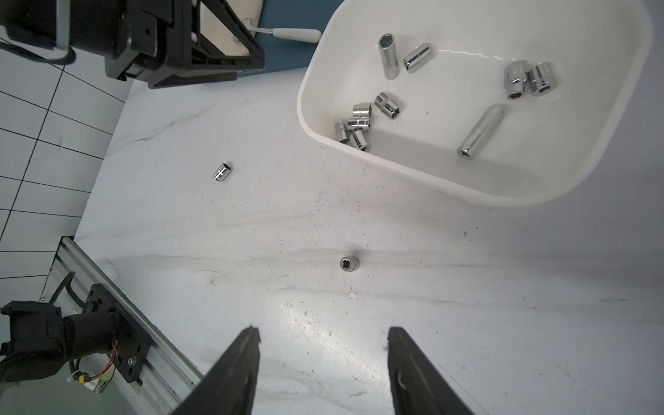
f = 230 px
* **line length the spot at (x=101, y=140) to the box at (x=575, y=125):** 826mm.
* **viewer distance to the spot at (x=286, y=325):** 284mm.
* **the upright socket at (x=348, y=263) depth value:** 246mm.
